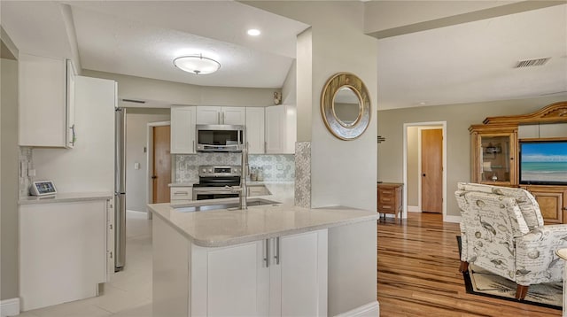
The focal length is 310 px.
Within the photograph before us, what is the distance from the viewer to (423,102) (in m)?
6.08

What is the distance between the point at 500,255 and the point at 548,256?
1.21ft

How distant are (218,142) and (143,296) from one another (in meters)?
2.66

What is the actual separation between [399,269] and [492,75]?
288 cm

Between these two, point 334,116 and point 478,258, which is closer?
point 334,116

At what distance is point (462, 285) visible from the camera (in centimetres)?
309

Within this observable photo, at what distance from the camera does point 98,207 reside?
2.88 metres

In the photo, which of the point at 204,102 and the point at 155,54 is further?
the point at 204,102

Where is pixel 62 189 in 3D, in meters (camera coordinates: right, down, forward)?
(-2.18, 0.30, 3.05)

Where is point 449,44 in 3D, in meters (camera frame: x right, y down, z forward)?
(1.64, -1.13, 3.06)

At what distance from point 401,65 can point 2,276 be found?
4424 mm

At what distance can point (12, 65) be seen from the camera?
100.0 inches

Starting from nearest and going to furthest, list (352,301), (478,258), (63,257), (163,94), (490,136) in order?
(352,301) < (63,257) < (478,258) < (163,94) < (490,136)

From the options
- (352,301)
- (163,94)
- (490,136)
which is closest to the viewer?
(352,301)

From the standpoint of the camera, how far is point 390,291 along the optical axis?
9.59 ft

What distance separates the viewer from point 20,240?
254cm

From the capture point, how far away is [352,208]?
2336mm

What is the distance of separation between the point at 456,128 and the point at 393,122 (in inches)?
49.2

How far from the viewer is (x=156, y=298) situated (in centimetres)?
214

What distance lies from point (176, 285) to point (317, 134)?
1329 millimetres

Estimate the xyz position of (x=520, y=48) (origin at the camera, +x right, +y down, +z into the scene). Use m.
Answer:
(2.39, -1.11, 3.12)

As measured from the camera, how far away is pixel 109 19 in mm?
2561
